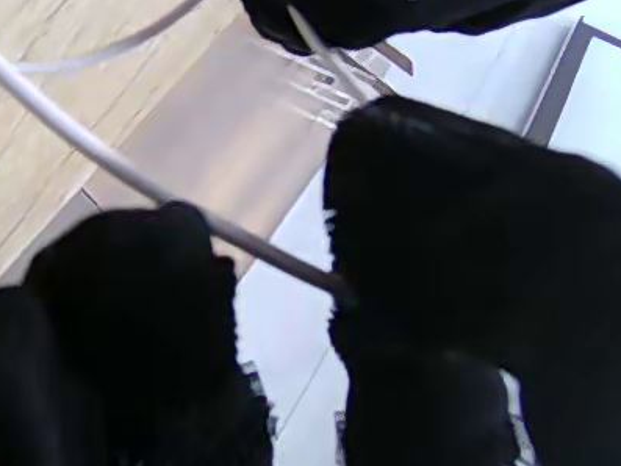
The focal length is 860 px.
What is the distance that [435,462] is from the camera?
0.400ft

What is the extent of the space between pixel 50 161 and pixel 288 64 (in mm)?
362

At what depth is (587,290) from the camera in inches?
3.10

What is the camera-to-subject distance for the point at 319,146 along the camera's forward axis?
803 millimetres

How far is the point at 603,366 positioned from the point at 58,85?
0.45m

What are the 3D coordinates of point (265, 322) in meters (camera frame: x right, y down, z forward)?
(-0.038, 0.070, 0.676)

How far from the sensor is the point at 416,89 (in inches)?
36.03

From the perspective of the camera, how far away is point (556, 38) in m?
1.08

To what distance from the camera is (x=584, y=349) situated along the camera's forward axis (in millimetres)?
78

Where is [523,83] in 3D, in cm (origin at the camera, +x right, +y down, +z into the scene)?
(23.5, -16.9, 99.1)

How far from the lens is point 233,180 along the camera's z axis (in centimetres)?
72.8

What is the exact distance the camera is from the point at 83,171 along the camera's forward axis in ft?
1.96

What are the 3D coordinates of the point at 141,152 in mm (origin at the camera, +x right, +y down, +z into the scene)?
(-140, -67, 690)

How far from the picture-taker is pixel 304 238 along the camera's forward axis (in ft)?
2.40
